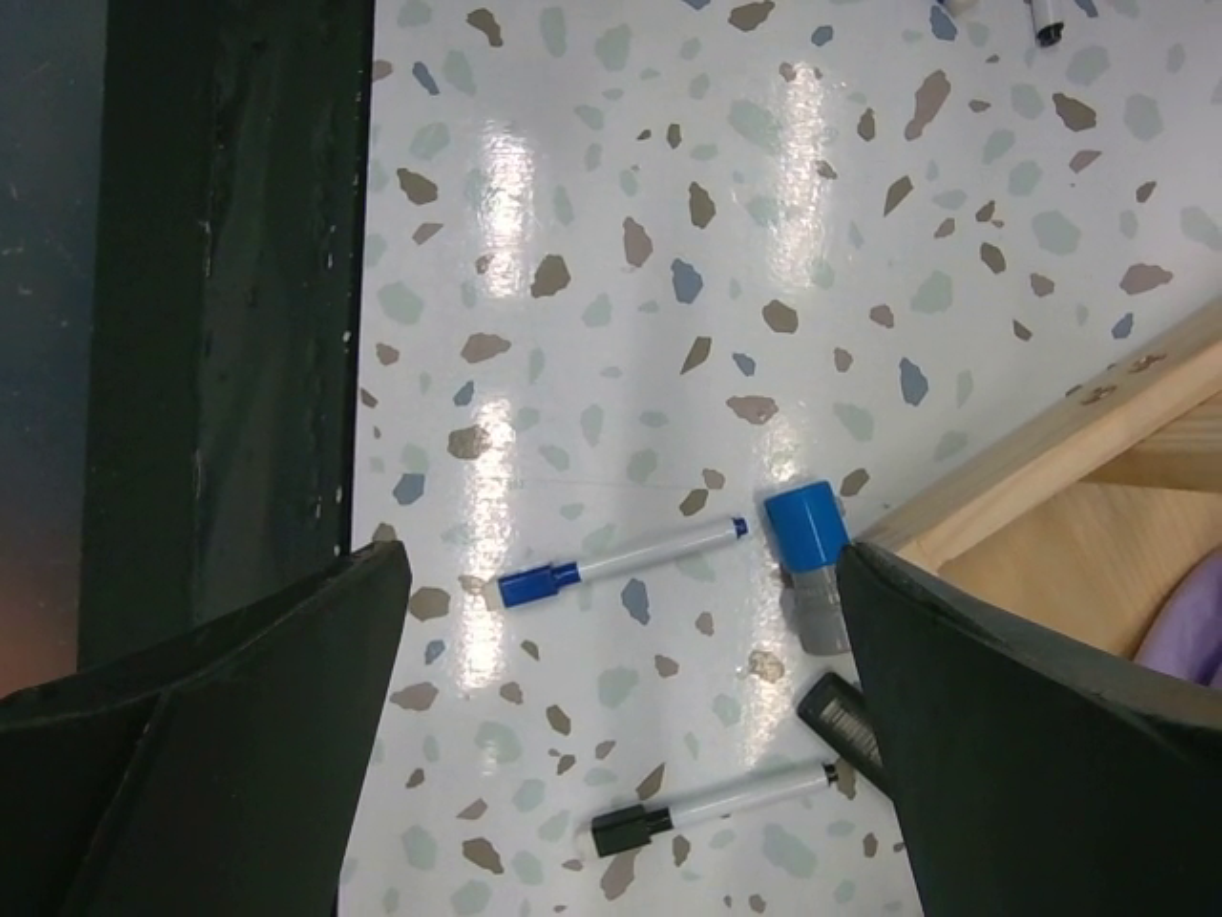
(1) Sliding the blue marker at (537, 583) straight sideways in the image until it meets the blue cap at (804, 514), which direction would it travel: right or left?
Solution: Right.
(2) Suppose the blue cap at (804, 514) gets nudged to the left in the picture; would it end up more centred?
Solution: Yes.
